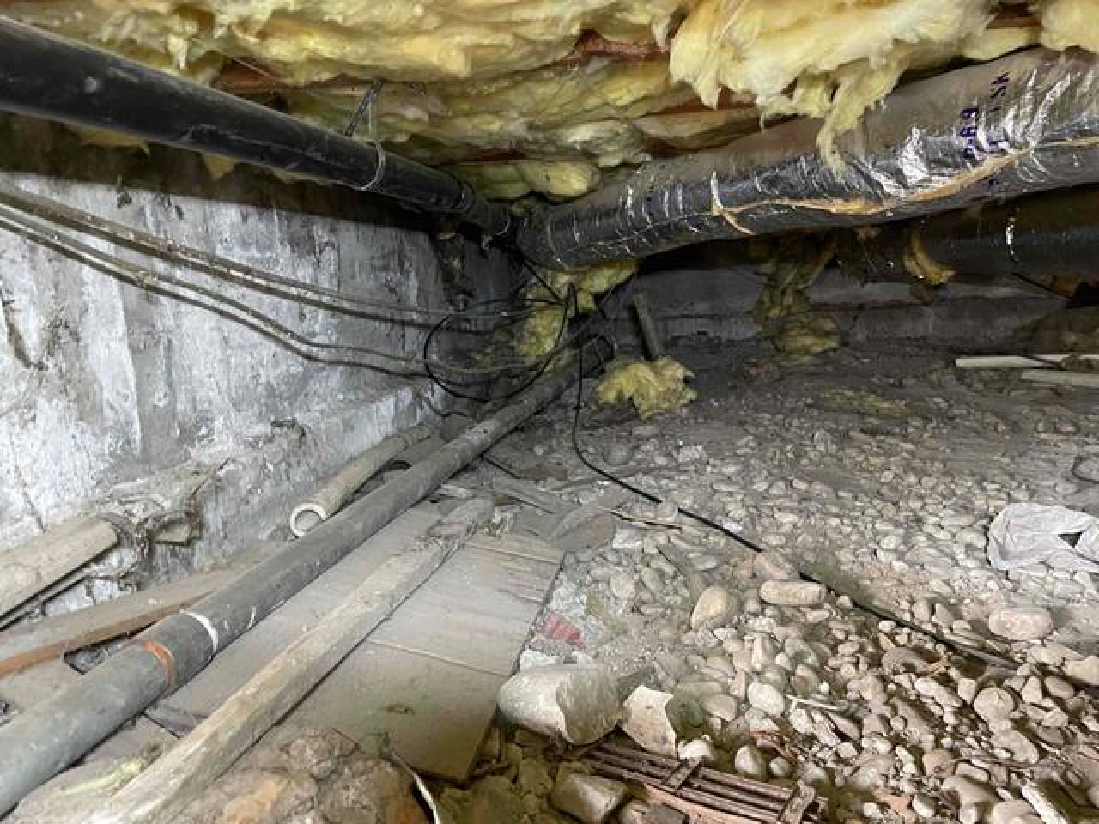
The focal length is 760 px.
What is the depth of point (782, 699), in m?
1.229
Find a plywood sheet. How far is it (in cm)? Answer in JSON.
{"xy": [440, 656], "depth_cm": 131.7}
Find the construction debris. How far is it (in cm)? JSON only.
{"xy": [562, 702], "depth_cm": 114.3}
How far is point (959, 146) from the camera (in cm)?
119.3
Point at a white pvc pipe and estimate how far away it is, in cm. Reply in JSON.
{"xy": [351, 479], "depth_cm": 190.4}
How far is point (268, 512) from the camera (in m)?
1.776
